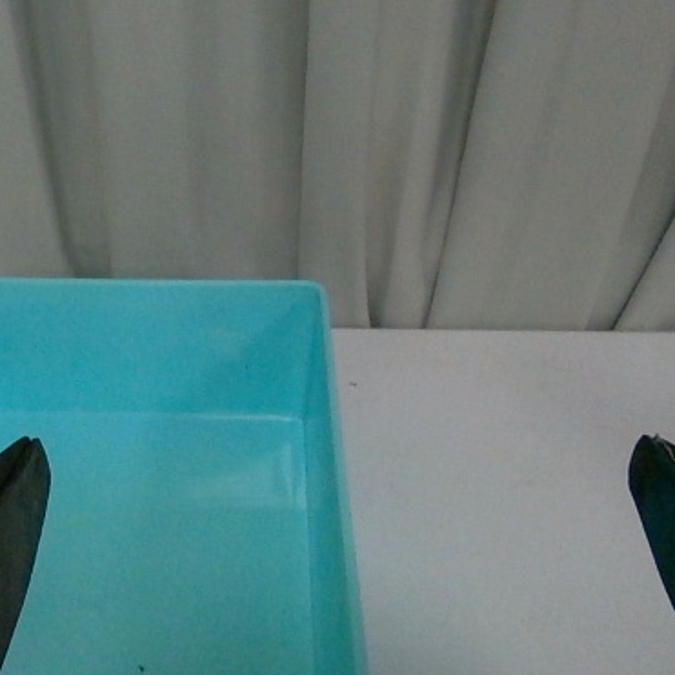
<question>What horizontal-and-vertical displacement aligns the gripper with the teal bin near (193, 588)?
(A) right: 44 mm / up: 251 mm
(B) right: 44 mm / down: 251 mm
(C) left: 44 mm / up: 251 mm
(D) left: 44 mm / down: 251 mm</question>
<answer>D</answer>
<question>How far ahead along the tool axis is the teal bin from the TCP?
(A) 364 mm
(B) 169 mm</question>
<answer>B</answer>
